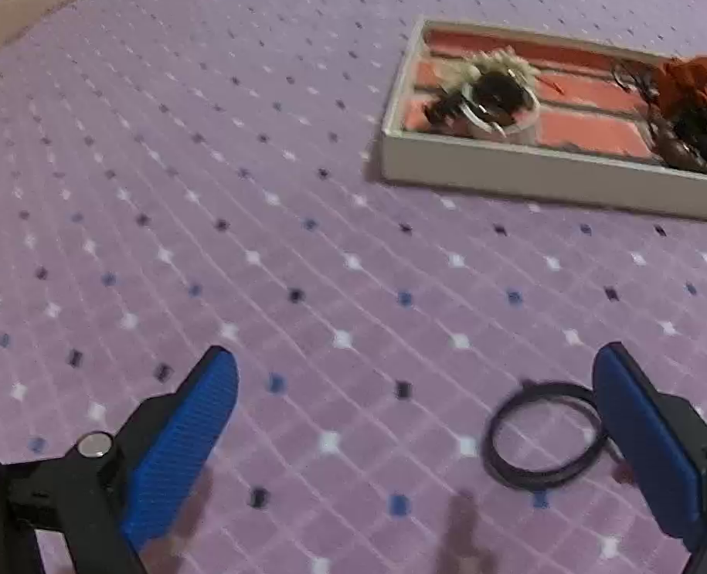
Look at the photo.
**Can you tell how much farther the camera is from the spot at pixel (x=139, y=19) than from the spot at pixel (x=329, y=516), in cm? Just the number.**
41.8

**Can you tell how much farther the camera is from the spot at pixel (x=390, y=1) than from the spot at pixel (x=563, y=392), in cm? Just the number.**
36.9

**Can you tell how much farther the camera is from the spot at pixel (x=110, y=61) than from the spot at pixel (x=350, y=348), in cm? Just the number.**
26.2

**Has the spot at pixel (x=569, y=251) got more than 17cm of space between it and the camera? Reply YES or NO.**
YES

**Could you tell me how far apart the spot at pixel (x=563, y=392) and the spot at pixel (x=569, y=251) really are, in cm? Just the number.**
9.1

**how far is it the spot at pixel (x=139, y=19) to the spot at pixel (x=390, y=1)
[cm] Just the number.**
38.0

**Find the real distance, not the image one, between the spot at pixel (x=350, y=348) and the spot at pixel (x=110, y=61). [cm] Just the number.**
48.9

